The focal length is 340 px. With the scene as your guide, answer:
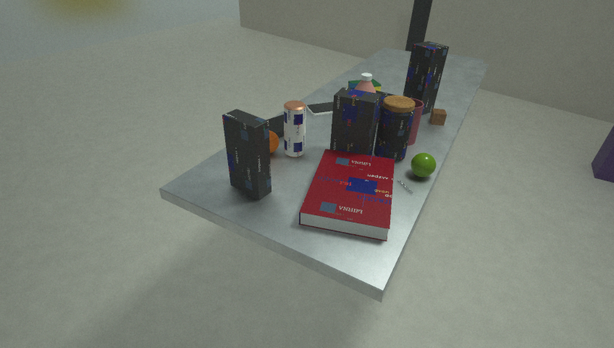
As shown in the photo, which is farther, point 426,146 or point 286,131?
point 426,146

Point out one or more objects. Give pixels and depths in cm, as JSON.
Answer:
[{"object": "ball", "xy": [423, 164], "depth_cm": 76.8}, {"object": "book", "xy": [350, 195], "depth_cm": 68.5}, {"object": "box", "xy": [354, 121], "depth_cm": 78.6}]

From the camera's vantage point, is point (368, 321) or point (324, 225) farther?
point (368, 321)

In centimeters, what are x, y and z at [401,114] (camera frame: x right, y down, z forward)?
(21.6, -13.6, 77.6)

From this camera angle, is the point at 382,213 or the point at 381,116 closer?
the point at 382,213

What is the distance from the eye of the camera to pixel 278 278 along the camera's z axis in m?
1.511

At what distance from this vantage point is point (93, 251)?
1610 mm

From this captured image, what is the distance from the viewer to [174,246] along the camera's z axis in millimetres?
1646

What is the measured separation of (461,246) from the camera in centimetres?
170.1

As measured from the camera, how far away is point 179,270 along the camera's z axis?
1529mm

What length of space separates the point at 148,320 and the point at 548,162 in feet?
8.618

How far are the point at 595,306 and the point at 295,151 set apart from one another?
1510 millimetres

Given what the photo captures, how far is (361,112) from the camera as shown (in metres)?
0.768

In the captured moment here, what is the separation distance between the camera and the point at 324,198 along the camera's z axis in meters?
0.675

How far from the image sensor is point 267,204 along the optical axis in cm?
70.4

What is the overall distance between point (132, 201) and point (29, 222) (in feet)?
1.605

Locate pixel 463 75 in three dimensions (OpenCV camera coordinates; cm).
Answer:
(66.8, -42.1, 144.7)

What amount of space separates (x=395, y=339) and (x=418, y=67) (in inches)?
38.75
